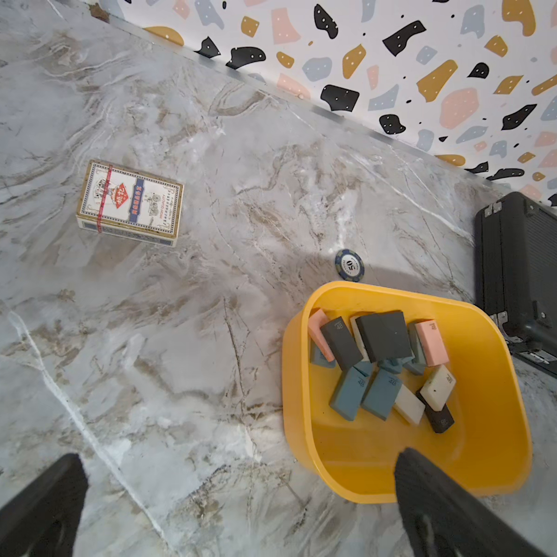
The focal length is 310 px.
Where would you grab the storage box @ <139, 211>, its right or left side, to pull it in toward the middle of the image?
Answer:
Right.
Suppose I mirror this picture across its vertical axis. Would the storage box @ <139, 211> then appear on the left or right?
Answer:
Right.
